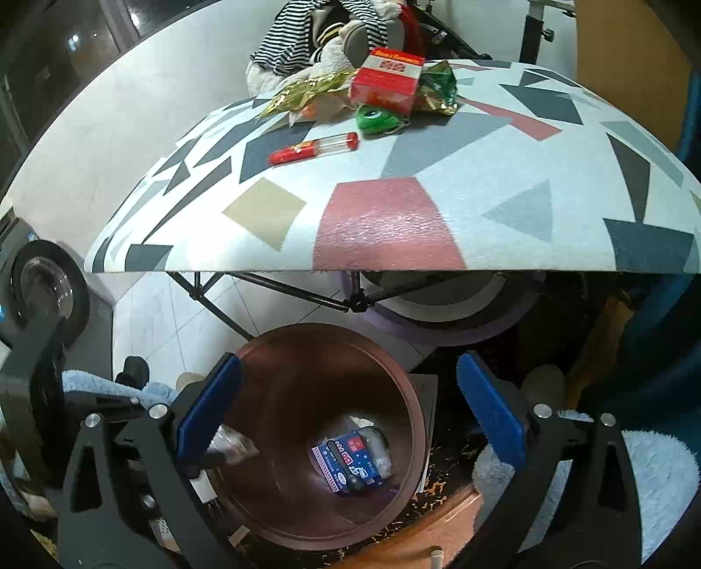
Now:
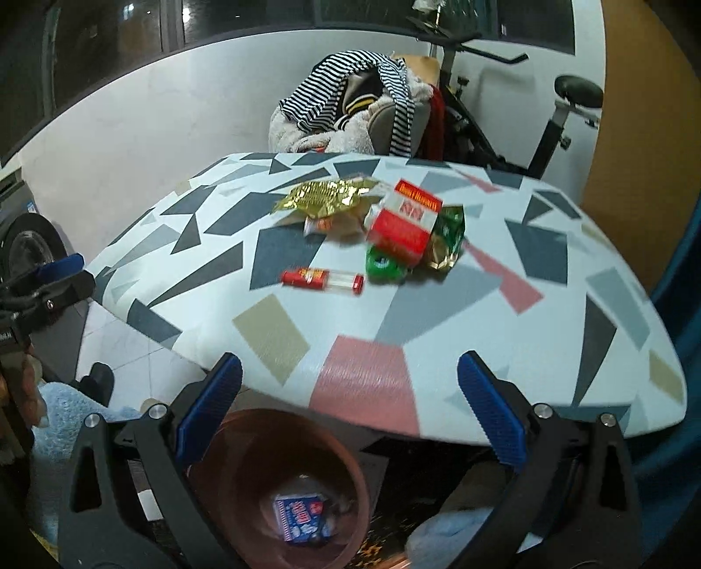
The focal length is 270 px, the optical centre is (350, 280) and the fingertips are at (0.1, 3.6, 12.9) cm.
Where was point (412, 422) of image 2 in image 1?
[450, 250]
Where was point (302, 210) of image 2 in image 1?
[284, 110]
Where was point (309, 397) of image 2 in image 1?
[312, 252]
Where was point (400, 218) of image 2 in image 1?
[381, 71]
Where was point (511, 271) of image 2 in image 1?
[519, 114]
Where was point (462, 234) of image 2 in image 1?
[455, 89]
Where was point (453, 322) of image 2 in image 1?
[469, 149]
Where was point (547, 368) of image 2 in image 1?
[592, 187]
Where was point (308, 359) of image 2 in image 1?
[305, 213]
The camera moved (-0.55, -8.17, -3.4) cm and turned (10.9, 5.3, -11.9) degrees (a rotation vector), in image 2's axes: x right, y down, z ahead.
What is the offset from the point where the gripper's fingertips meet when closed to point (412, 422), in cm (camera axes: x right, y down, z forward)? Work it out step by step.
Same point in image 1: (450, 250)
Lens distortion: too large to triangulate
Depth ≈ 17.1 cm
Right of the camera ≈ 4.4 cm
Down from the camera ≈ 10.1 cm
Offset = (right, down, depth) - fingertips = (4.4, 10.1, 17.1) - (0.1, 3.6, 12.9) = (4.3, 6.5, 4.2) cm
Would closing now pinch that exact spot? no
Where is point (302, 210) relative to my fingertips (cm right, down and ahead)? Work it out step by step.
Same point in image 1: (284, 110)
Lens distortion: too large to triangulate
Depth ≈ 34.1 cm
Right of the camera ≈ -6.4 cm
Down from the camera ≈ -9.2 cm
Offset = (right, down, depth) - fingertips = (-6.4, -9.2, 34.1) - (0.1, 3.6, 12.9) = (-6.5, -12.8, 21.2) cm
Would closing now pinch that exact spot? no
